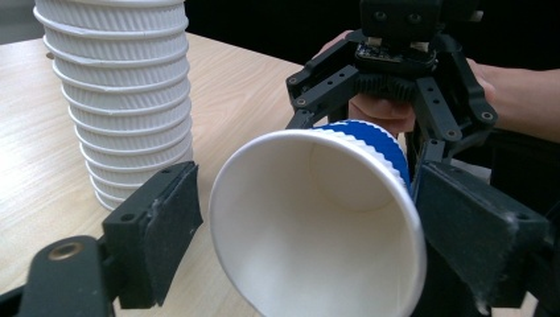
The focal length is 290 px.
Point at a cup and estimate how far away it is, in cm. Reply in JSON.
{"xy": [304, 271], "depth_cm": 12.1}
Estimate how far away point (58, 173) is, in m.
0.244
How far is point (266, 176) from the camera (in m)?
0.116
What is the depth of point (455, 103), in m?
0.161
